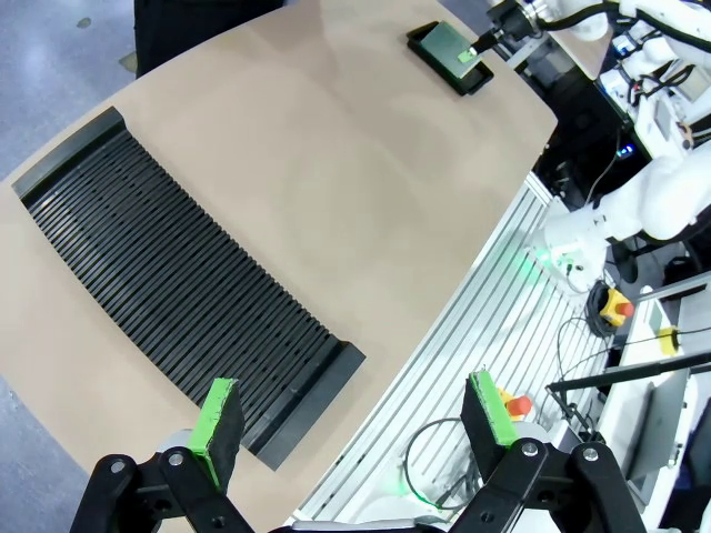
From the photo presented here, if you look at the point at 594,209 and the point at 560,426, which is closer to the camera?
the point at 560,426

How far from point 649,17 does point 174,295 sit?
927 millimetres

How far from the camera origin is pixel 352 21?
2.393 ft

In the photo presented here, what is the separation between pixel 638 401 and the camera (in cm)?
94.5

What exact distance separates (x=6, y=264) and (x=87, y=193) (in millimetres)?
147

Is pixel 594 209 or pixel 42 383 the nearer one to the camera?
pixel 42 383

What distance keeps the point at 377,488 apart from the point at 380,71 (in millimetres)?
769

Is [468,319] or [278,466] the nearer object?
[278,466]

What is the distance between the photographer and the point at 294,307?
1.640ft

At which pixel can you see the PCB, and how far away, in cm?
[450, 46], 80.5 cm

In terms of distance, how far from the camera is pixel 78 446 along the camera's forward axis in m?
0.363

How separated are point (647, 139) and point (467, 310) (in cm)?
154.3

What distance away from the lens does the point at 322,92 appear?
642 millimetres

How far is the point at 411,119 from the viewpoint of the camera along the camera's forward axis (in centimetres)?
70.3

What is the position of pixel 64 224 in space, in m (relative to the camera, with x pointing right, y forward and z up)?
(-0.361, 0.408, 0.059)

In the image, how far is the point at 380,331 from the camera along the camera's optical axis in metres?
0.561

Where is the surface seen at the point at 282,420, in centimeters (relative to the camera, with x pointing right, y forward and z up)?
(-8.3, 43.8, -17.0)

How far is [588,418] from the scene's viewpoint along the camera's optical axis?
863 mm
